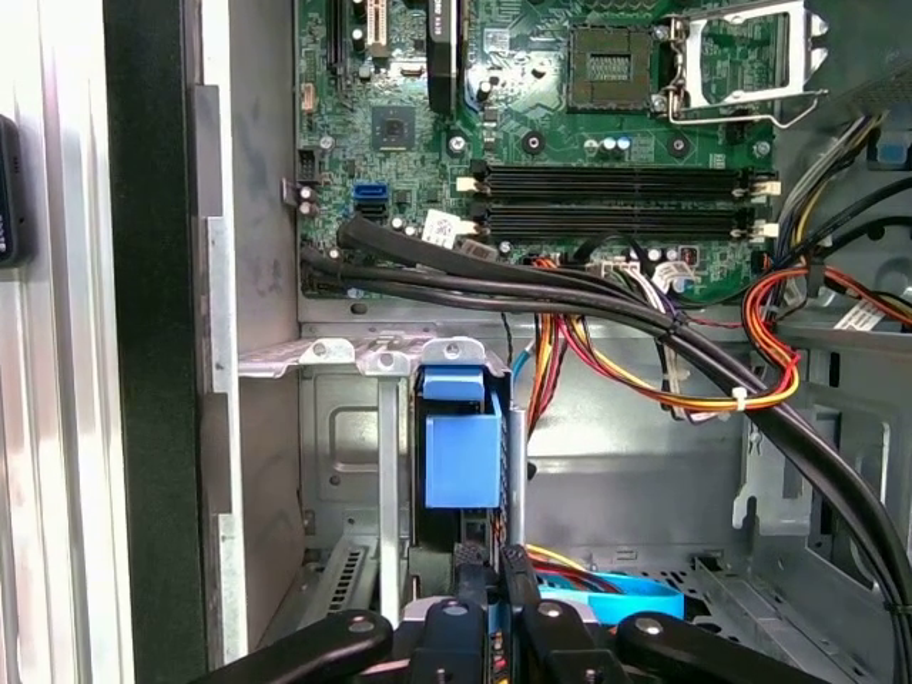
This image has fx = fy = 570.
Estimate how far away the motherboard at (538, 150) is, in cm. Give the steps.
Actual size ≈ 24.1 cm
Endpoints: (298, 150), (771, 150)
Size in the image = 771 − 298 = 473 px
Distance = focal length × actual size ÷ size in the image = 570 × 24.1 ÷ 473 = 29.0 cm
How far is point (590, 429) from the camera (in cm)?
31.8
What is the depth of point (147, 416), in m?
0.137
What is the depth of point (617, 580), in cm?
20.2
